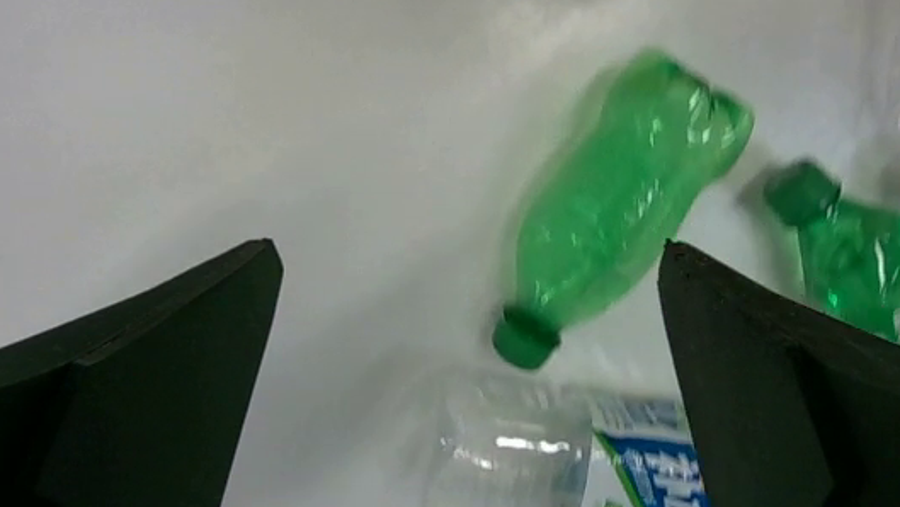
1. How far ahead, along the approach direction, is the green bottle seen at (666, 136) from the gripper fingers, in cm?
10.5 cm
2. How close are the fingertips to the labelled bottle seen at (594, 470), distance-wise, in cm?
18.5 cm
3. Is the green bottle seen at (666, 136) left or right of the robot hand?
Right
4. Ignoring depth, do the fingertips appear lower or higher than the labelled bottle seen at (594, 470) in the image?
Higher
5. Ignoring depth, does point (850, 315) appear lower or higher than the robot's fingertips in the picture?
Lower
